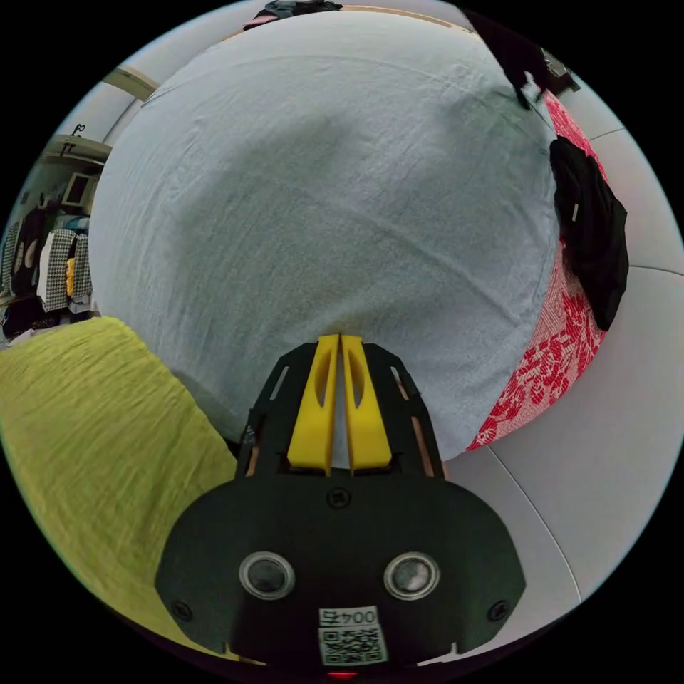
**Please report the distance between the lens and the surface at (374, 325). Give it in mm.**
194

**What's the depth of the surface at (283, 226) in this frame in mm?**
175

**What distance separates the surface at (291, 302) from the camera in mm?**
193

